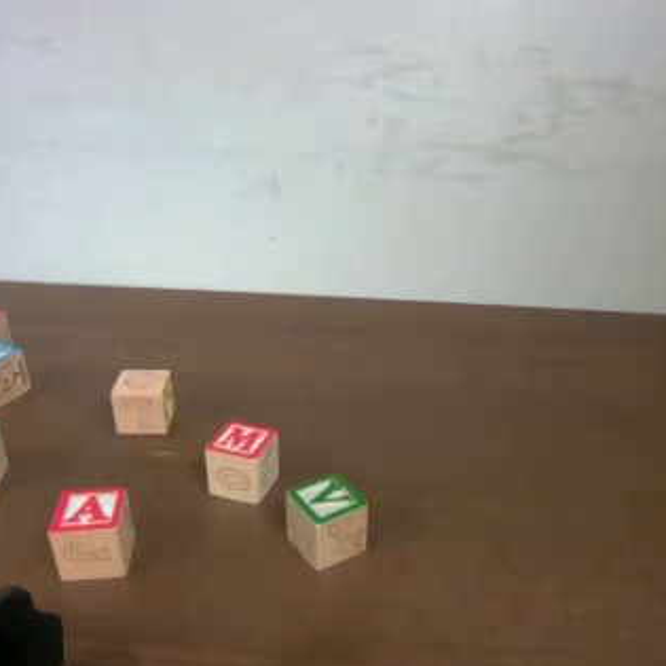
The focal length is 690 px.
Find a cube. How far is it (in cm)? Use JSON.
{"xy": [239, 453], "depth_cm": 36.2}
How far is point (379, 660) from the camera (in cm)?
29.1
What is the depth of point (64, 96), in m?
0.543
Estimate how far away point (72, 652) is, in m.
0.287
